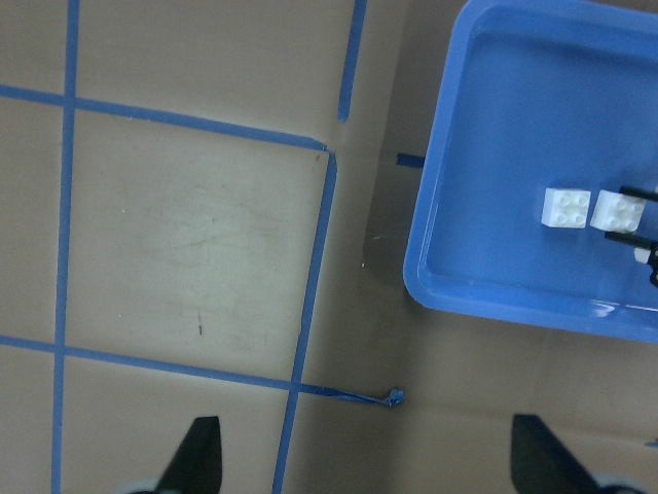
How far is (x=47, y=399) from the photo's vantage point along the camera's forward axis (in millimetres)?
498

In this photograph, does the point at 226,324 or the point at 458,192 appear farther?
the point at 226,324

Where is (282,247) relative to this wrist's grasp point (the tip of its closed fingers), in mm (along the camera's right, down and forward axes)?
(-60, -59, 296)

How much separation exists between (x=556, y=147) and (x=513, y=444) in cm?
35.4

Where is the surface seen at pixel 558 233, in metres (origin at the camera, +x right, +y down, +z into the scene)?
(0.213, -0.015, 0.448)

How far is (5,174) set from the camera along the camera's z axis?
442mm

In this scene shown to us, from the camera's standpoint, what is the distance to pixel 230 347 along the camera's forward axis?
481mm

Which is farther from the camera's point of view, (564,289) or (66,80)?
(564,289)

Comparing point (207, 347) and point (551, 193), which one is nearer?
point (551, 193)

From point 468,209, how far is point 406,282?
0.090 meters

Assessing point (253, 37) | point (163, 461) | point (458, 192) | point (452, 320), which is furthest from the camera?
point (163, 461)

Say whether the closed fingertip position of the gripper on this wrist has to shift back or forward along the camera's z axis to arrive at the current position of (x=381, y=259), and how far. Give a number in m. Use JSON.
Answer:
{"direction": "forward", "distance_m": 0.297}

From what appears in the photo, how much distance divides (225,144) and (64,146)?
0.148 metres

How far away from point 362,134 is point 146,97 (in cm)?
19.5

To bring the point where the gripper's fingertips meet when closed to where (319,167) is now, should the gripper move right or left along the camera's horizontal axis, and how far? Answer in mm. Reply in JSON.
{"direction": "left", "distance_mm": 24}

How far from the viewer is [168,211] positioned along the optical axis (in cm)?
44.9

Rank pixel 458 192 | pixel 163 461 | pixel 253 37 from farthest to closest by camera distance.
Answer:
pixel 163 461
pixel 458 192
pixel 253 37

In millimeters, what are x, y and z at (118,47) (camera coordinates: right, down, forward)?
(-185, -175, 414)

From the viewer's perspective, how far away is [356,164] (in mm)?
436

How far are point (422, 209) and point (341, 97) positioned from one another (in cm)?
12.2

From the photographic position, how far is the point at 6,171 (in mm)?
441

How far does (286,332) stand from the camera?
1.565ft

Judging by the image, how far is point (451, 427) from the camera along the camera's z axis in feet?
1.642

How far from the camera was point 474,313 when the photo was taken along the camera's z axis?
437mm

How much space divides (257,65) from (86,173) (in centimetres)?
18.7

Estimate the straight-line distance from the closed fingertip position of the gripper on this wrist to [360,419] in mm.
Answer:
360

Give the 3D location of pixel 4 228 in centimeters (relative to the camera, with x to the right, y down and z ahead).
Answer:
(-31.3, -1.9, 45.4)
